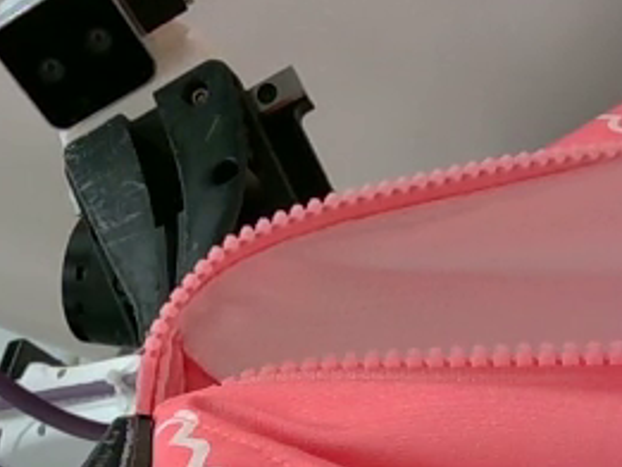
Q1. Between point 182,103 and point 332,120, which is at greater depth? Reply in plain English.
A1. Point 332,120.

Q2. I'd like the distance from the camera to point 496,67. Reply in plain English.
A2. Its depth is about 76.6cm.

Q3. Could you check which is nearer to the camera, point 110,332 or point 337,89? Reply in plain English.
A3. That would be point 110,332.

